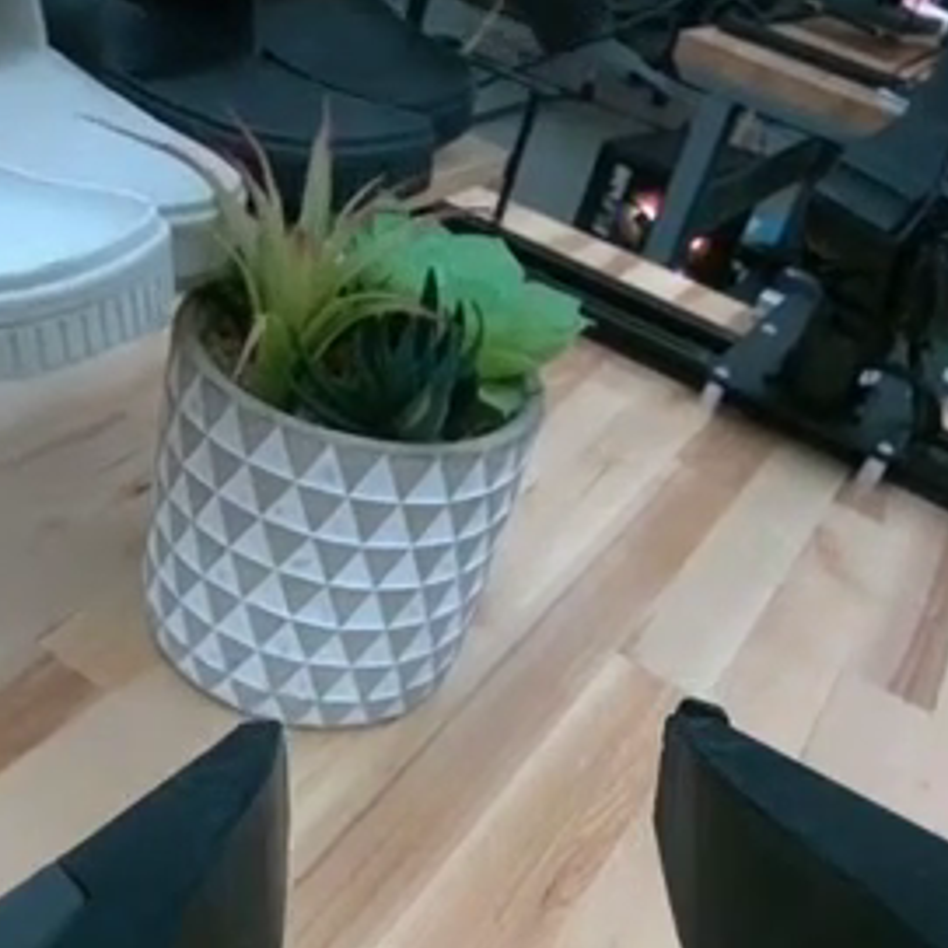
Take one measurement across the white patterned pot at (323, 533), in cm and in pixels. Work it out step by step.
Physical size ≈ 12.2 cm
Edges: (155, 487), (484, 585)
Size in pixels = √((484 - 155)² + (585 - 487)²) = 343 px
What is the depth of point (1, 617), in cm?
43.2
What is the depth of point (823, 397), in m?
0.700
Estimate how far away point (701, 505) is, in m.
0.626
